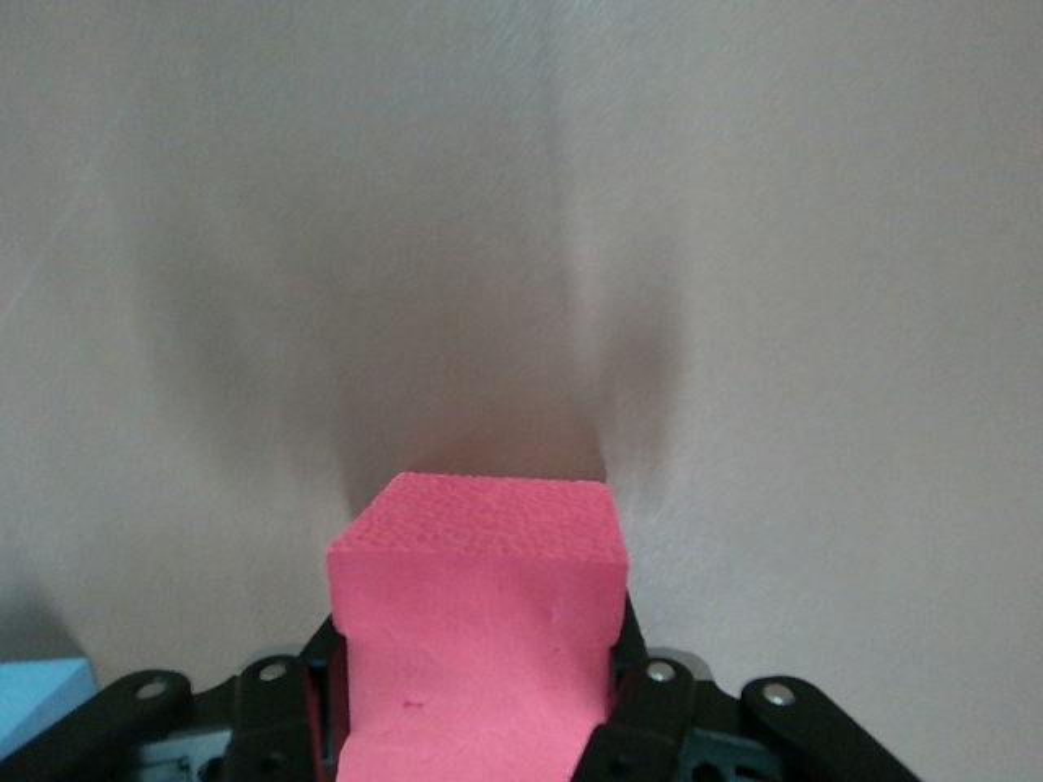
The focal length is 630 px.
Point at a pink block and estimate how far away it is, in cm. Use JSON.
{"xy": [479, 587], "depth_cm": 12.4}
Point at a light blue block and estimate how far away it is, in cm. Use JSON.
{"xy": [41, 691], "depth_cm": 18.0}
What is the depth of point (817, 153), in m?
0.160
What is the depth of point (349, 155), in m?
0.160
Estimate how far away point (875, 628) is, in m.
0.191
